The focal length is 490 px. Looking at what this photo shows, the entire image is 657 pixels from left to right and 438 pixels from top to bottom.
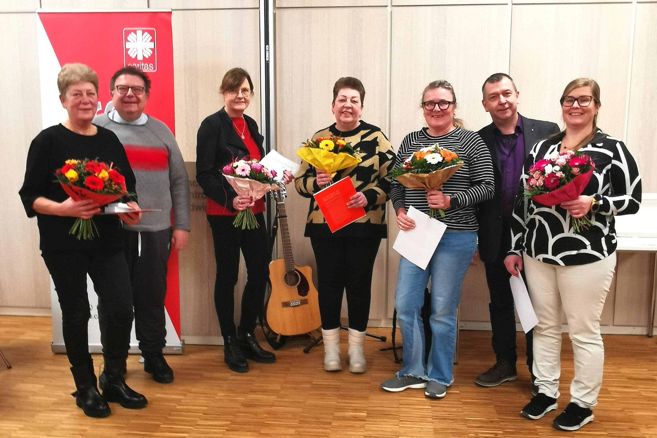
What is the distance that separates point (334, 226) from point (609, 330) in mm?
2622

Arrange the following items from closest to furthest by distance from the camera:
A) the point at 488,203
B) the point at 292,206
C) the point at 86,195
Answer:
1. the point at 86,195
2. the point at 488,203
3. the point at 292,206

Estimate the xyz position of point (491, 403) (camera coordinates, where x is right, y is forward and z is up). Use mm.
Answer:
(898, 2719, -1019)

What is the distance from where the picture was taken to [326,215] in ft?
9.29

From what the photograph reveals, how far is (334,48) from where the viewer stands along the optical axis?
12.6 ft

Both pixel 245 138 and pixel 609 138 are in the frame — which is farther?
pixel 245 138

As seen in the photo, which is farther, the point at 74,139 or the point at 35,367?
the point at 35,367

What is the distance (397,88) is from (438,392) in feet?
7.45

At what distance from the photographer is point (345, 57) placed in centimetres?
384

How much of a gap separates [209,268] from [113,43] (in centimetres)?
164

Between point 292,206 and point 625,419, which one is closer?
point 625,419

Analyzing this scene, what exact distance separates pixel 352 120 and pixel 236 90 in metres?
0.76

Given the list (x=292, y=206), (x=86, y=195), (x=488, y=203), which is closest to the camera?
(x=86, y=195)

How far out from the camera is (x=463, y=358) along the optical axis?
3396 millimetres

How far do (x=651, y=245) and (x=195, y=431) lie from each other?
319 centimetres

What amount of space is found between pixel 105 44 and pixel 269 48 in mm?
1099

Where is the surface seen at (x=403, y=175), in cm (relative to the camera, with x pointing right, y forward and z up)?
(39, 253, 23)

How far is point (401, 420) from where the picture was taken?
253cm

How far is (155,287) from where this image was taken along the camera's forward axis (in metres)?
3.02

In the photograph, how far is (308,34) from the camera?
3.85m

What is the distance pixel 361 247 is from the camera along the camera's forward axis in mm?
2949

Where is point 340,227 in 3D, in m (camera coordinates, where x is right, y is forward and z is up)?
(0.07, 2.87, -0.05)

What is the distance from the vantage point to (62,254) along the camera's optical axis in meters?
2.35
